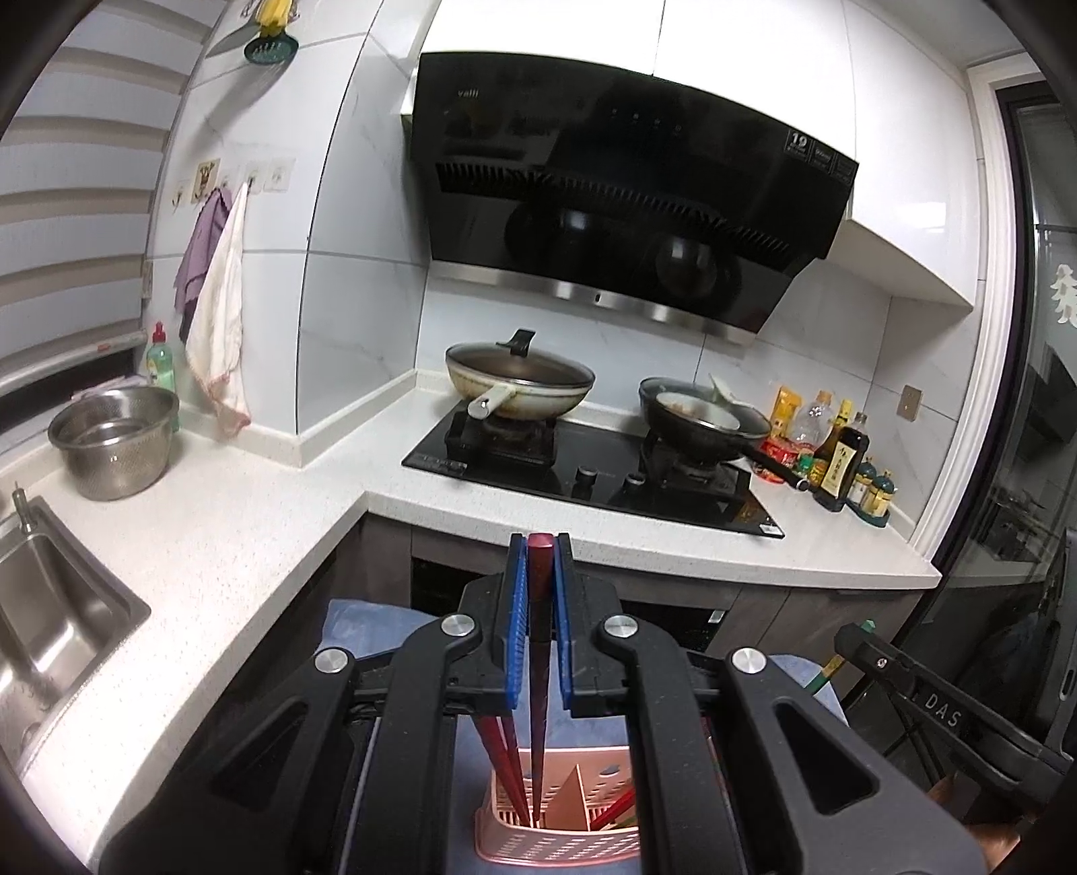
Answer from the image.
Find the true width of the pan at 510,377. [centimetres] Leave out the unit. 17.3
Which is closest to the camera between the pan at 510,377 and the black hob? pan
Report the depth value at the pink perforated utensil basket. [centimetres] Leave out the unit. 22.9
